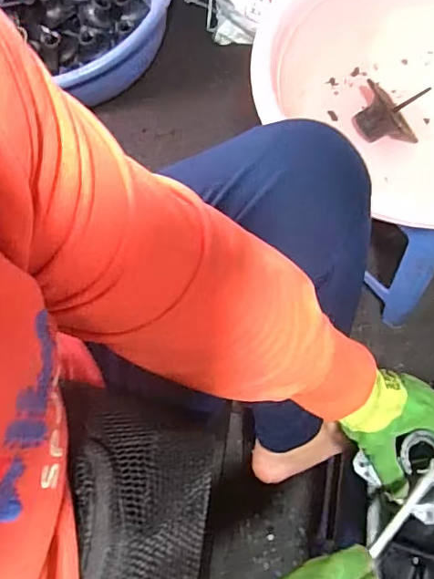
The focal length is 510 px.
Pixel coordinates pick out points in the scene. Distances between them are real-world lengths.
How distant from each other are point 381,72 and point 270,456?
54.5 centimetres

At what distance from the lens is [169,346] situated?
32.1cm

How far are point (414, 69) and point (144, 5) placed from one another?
0.92 metres

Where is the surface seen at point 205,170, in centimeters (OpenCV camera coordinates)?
(-0.8, -9.8, 41.5)

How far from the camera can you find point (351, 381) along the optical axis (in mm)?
456

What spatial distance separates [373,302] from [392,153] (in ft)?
1.44

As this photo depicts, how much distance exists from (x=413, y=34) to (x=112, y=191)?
0.64 m

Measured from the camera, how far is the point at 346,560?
0.41 m

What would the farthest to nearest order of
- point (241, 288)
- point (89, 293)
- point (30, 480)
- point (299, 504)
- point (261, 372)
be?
point (299, 504) → point (261, 372) → point (241, 288) → point (89, 293) → point (30, 480)

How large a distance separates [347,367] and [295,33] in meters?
0.47

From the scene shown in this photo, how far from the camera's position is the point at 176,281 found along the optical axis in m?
0.29

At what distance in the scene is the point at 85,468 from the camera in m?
0.29

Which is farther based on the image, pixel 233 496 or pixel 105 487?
pixel 233 496

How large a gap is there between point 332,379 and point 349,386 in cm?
1.6

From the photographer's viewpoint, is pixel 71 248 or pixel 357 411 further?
pixel 357 411

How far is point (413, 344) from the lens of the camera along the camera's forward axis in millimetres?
1036

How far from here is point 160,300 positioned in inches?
11.18

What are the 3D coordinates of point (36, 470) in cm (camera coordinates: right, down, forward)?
(-6.5, 6.6, 20.8)

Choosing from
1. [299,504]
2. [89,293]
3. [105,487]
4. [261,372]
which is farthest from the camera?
[299,504]

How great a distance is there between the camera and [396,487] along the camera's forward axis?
0.49 metres

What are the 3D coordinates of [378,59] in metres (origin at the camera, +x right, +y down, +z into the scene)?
(0.234, -0.332, 0.685)

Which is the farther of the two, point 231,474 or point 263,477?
point 231,474

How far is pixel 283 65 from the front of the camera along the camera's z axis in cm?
66.3
